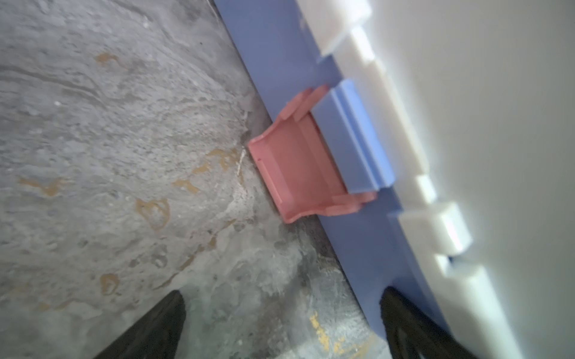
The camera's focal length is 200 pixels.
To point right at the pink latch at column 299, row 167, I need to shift 0.4 inches right and 2.0 inches up.
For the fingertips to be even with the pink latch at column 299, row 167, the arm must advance 1.1 inches.
